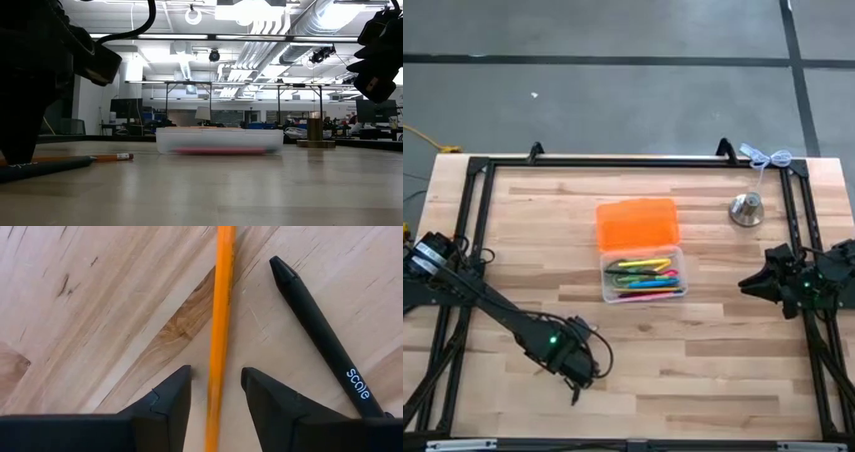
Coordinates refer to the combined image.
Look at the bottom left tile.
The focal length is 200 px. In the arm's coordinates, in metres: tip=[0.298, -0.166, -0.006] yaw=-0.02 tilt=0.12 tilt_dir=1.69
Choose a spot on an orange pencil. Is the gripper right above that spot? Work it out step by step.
Orange pencil: pixel (221, 308)
Spot straight below the gripper: (221, 376)
Error right in the image ≈ -0.001 m
Error up in the image ≈ 0.037 m
Image right, in the arm's axes = (cos(yaw), sin(yaw)) = (cos(-0.02), sin(-0.02)) = (1.000, -0.020)
Image up, in the arm's axes = (-sin(yaw), cos(yaw)) = (0.020, 1.000)
Move = error right × image right + error up × image up = -0.001 × (1.000, -0.020) + 0.037 × (0.020, 1.000) = (0.000, 0.037) m
Target = tip + move = (0.298, -0.166) + (0.000, 0.037) = (0.298, -0.129) m
Distance to move = √(0.000² + 0.037²) = 0.037 m
Lined up (within 0.02 m)? 0.037 ≥ 0.02, so no
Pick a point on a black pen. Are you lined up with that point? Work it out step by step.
Black pen: pixel (318, 332)
Spot straight below the gripper: (221, 376)
Error right in the image ≈ 0.043 m
Error up in the image ≈ 0.026 m
Image right, in the arm's axes = (cos(yaw), sin(yaw)) = (cos(-0.02), sin(-0.02)) = (1.000, -0.020)
Image up, in the arm's axes = (-sin(yaw), cos(yaw)) = (0.020, 1.000)
Move = error right × image right + error up × image up = 0.043 × (1.000, -0.020) + 0.026 × (0.020, 1.000) = (0.044, 0.025) m
Target = tip + move = (0.298, -0.166) + (0.044, 0.025) = (0.342, -0.141) m
Distance to move = √(0.044² + 0.025²) = 0.051 m
Lined up (within 0.02 m)? 0.051 ≥ 0.02, so no
